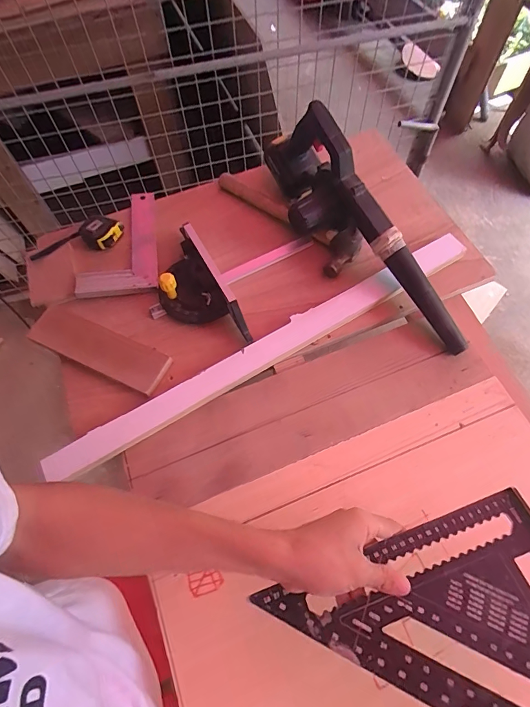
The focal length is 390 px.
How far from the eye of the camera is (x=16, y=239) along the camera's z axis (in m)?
1.450

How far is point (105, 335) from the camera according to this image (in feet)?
2.158

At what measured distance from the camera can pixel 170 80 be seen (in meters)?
1.010

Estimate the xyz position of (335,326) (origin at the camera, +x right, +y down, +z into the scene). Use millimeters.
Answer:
(116, -44, 650)

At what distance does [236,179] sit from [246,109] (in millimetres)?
503

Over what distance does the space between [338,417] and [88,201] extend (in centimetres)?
118.7

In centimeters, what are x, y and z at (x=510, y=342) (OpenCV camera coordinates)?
(98.7, -4.3, 157.2)

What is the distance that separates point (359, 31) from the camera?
1078mm

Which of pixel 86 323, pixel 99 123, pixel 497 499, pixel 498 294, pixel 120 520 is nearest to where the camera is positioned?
pixel 120 520

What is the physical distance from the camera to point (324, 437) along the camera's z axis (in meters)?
0.576

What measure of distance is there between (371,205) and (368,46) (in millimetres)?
797

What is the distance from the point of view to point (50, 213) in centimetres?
151.4

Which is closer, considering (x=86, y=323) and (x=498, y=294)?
(x=86, y=323)

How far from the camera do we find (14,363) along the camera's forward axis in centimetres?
162.6

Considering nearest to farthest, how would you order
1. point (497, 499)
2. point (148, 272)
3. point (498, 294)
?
point (497, 499) → point (148, 272) → point (498, 294)

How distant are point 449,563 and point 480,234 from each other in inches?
72.91

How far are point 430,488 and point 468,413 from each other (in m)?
0.129

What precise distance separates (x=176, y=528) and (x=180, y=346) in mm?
350

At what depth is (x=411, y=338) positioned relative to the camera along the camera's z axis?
64.5 centimetres

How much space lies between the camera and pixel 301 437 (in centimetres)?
57.7

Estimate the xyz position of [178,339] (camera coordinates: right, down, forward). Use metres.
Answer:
(-0.147, -0.024, 0.666)

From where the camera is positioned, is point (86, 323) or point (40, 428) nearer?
point (86, 323)

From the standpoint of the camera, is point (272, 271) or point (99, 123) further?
point (99, 123)
